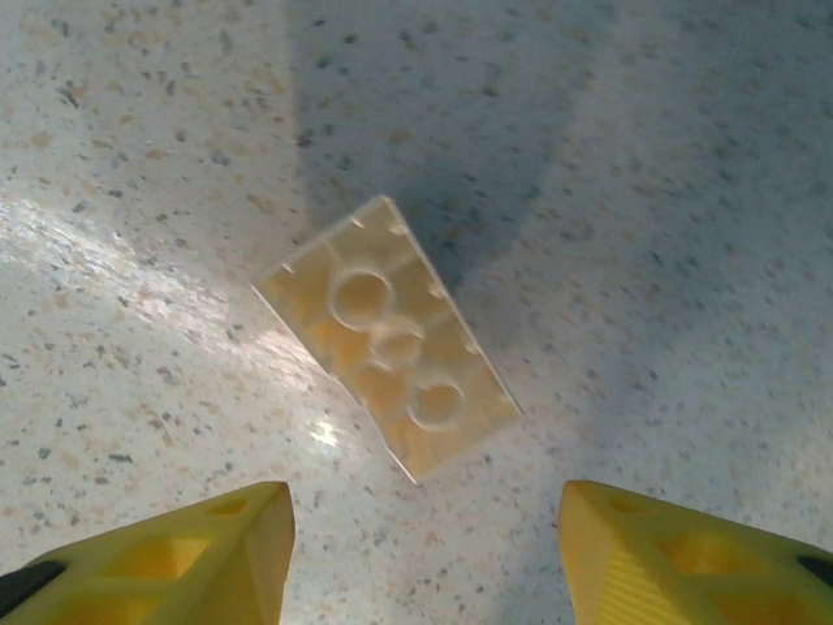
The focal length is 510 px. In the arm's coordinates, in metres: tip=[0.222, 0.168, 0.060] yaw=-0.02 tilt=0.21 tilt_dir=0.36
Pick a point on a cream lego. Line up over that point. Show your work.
Cream lego: at (388, 337)
Going straight down, the gripper lands at: (401, 420)
Gap right in the picture ≈ -0.002 m
Gap up in the picture ≈ 0.022 m
Picture right, in the arm's axes = (cos(yaw), sin(yaw)) = (cos(-0.02), sin(-0.02)) = (1.000, -0.020)
Picture up, in the arm's axes = (-sin(yaw), cos(yaw)) = (0.020, 1.000)
Move = gap right × picture right + gap up × picture up = -0.002 × (1.000, -0.020) + 0.022 × (0.020, 1.000) = (-0.002, 0.022) m
New position = tip + move = (0.222, 0.168) + (-0.002, 0.022) = (0.220, 0.190) m
Distance to move = √((-0.002)² + 0.022²) = 0.022 m
Already lined up (within 0.02 m)? 0.022 ≥ 0.02, so no
